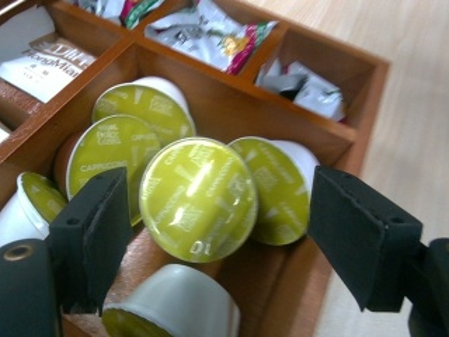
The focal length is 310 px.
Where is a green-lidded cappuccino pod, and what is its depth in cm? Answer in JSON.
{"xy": [198, 197], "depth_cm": 12.8}
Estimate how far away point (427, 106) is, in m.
0.23
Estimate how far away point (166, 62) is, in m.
0.16
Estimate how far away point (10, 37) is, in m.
0.16
